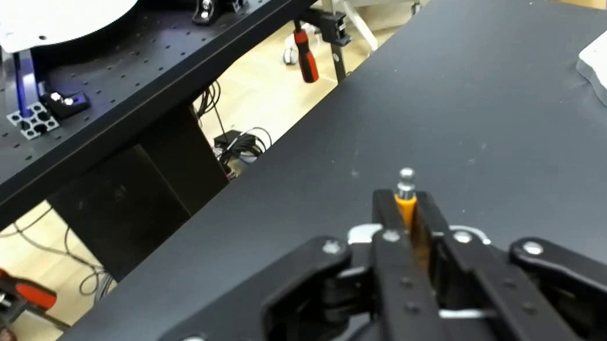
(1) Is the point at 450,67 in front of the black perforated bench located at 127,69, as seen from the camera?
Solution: no
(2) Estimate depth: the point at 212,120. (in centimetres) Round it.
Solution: 175 cm
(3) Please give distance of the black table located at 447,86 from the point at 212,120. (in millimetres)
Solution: 1333 mm
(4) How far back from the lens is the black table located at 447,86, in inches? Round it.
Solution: 21 in
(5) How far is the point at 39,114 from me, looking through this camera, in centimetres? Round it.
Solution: 41 cm
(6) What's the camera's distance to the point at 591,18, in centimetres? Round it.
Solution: 57 cm
